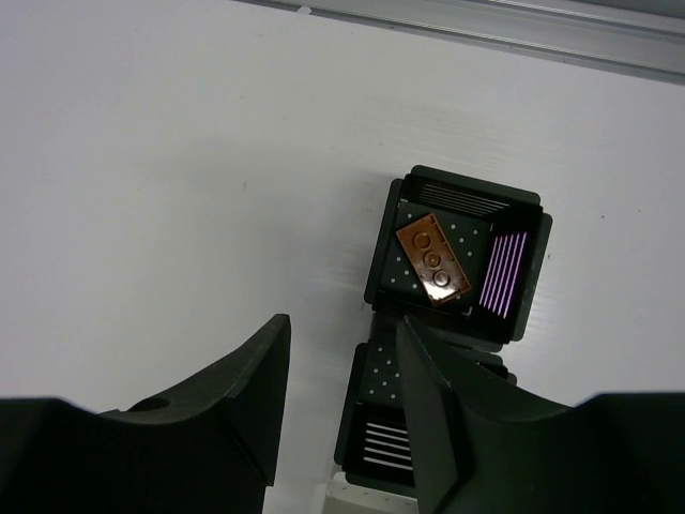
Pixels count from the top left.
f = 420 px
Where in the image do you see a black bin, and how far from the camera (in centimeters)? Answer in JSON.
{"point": [462, 196], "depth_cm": 24.3}
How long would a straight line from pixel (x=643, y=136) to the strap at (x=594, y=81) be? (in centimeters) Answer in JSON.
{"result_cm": null}
